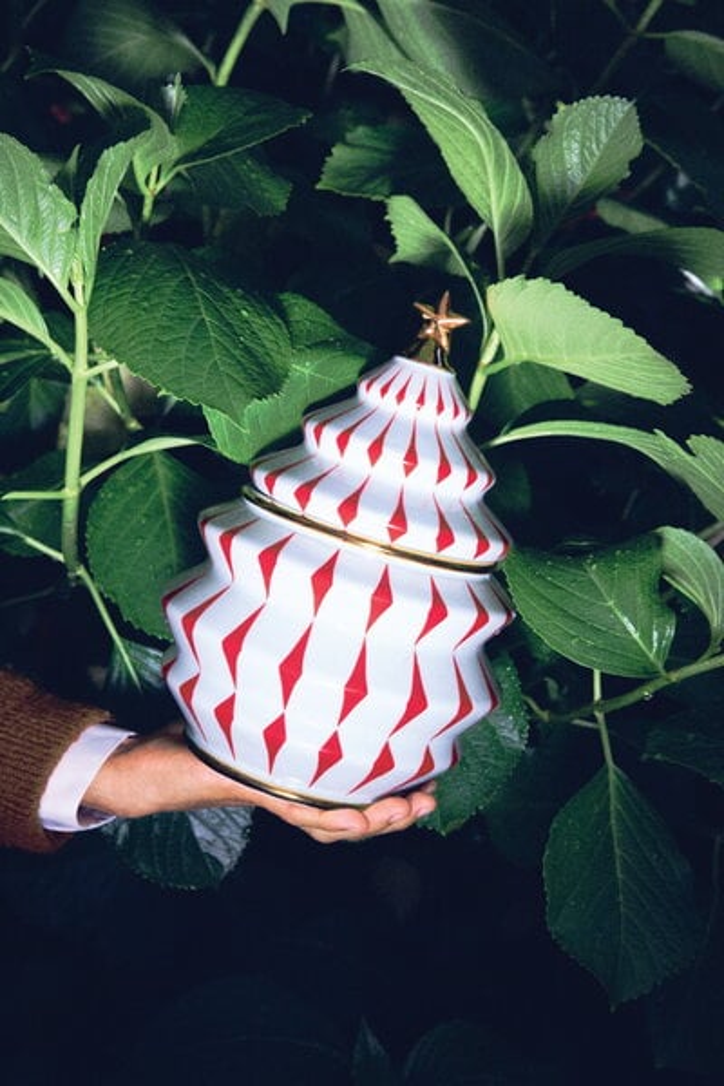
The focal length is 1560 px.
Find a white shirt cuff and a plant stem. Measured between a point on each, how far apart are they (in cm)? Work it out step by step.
White shirt cuff: at (78, 781), depth ≈ 102.7 cm
Plant stem: at (75, 435), depth ≈ 93.8 cm
Difference across the image ≈ 22.3 cm
Depth difference = 102.7 − 93.8 = 8.9 cm
Distance = √(difference across the image² + depth difference²) = √(22.3² + 8.9²) = 24.0 cm
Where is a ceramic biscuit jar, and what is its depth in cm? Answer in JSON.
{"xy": [346, 596], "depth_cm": 78.7}
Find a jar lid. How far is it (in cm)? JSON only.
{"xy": [393, 469], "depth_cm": 80.2}
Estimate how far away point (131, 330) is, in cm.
83.6
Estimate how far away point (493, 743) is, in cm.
103.2
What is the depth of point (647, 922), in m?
1.009
